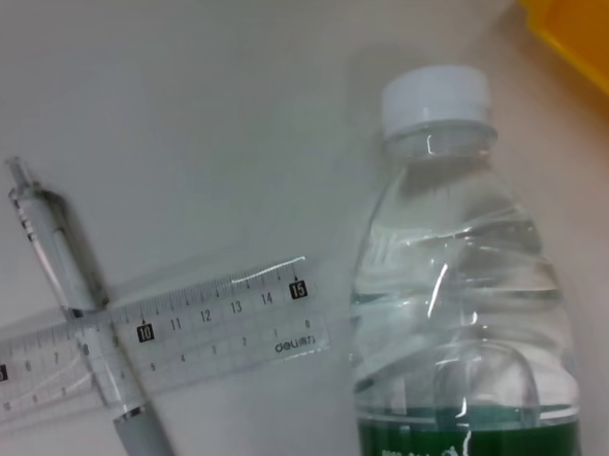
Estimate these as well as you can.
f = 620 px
viewer distance to point (323, 95) ... 8.5 inches
measured depth of point (529, 441) ... 6.0 inches
point (180, 268)–point (445, 194) distance ... 3.5 inches
distance between point (199, 296) and point (323, 95) ... 3.2 inches
measured depth of point (33, 295) ... 8.2 inches
real distance point (575, 58) to point (529, 441) ... 4.4 inches
